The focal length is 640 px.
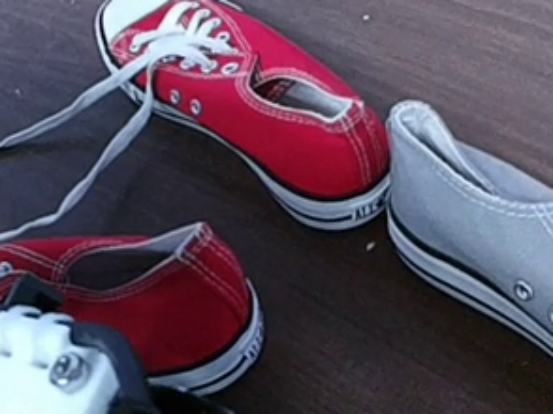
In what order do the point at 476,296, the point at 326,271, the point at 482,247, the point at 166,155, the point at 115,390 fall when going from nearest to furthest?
the point at 115,390 → the point at 482,247 → the point at 476,296 → the point at 326,271 → the point at 166,155

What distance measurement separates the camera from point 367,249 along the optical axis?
0.314 meters

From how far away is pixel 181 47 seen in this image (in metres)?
0.345

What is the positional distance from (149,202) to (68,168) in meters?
0.073

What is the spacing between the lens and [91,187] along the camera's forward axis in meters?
0.383

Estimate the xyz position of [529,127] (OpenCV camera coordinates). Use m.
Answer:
(0.140, -0.047, 0.335)

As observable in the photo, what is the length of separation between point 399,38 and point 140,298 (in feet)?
0.790

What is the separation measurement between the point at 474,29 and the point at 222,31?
159 millimetres

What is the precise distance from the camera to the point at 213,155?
374 millimetres

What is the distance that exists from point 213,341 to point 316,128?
0.102 m

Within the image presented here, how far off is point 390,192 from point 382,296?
49mm

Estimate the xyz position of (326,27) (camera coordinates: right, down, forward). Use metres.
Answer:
(0.035, -0.121, 0.420)

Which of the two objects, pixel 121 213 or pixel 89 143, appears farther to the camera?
pixel 89 143

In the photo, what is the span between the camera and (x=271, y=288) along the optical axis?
12.28 inches

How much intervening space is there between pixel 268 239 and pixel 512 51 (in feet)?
0.636

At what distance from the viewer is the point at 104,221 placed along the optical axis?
36.4cm

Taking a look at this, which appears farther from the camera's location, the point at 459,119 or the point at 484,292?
the point at 459,119

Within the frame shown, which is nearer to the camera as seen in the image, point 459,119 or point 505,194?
point 505,194

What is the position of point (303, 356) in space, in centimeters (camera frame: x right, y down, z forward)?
(1.3, 6.8, 28.7)

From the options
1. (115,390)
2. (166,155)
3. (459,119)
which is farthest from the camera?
(166,155)

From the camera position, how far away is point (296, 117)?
0.941 ft

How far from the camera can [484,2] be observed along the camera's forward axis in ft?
1.324

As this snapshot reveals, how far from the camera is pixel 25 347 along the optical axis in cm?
11.2
